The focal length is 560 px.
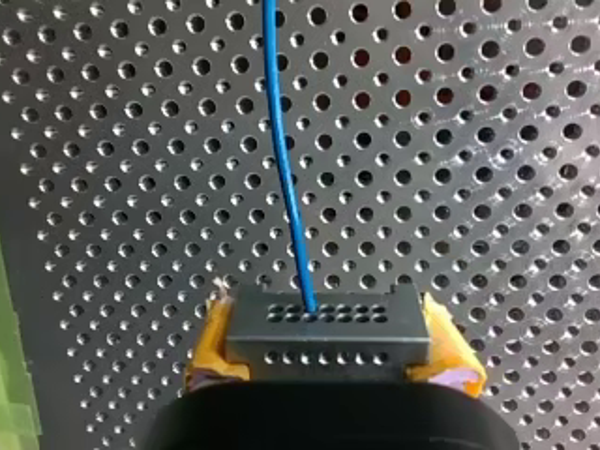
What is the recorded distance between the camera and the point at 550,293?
0.988ft

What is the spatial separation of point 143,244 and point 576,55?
9.73 inches

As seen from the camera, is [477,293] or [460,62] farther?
[477,293]

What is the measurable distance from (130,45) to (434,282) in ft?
0.667

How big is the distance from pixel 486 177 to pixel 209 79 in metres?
0.151

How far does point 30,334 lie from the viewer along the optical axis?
1.208ft

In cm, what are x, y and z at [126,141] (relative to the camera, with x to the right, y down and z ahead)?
(-9.4, -4.5, 31.2)

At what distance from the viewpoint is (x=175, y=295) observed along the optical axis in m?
0.340

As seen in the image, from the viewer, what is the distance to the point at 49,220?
1.109ft

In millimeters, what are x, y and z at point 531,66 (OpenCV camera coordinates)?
(109, -75, 265)

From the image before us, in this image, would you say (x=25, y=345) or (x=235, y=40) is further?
(x=25, y=345)

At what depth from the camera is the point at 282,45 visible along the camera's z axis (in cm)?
28.1

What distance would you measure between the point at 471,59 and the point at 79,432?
34.3 centimetres

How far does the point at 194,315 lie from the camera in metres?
0.343

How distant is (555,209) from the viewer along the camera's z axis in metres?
0.286

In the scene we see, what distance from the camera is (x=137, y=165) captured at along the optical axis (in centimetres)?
31.5

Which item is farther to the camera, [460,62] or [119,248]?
[119,248]
